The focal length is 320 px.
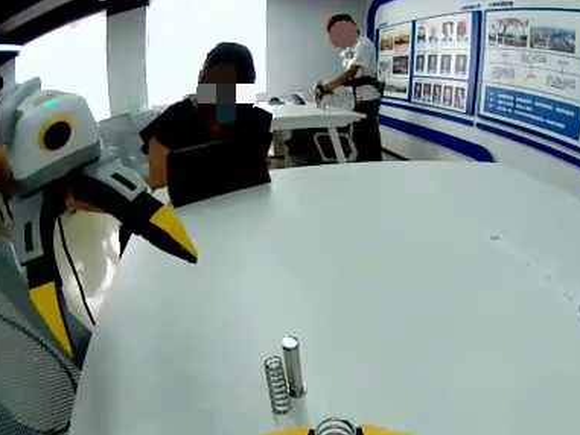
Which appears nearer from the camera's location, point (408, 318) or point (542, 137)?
point (408, 318)

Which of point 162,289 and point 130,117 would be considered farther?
point 130,117

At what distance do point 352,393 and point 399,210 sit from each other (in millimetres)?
398

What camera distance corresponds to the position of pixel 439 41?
273.7 cm

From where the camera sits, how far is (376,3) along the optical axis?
3.794 metres

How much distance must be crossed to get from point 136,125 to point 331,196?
266.4 centimetres

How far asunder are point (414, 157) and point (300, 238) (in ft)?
11.546

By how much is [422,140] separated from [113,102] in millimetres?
4147

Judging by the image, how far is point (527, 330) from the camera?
0.852 ft

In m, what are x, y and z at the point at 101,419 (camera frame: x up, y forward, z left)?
(-0.161, 0.205, 0.175)

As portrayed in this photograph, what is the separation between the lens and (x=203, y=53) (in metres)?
3.984

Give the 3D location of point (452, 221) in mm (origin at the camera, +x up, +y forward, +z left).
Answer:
(1, 514, -283)

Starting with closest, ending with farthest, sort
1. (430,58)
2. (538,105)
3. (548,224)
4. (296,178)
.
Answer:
(548,224) < (296,178) < (538,105) < (430,58)

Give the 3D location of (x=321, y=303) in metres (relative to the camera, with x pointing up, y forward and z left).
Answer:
(-0.092, 0.335, -0.034)

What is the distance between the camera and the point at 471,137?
8.457 feet

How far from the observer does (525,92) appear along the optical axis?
184.1 cm

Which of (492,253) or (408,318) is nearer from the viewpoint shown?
(408,318)

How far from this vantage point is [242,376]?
0.817 feet

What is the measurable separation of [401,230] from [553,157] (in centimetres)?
211.4

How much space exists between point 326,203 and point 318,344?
35.6 cm

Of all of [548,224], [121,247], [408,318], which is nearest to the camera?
[408,318]

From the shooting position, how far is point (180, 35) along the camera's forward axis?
3.812m

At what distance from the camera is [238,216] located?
0.569 m
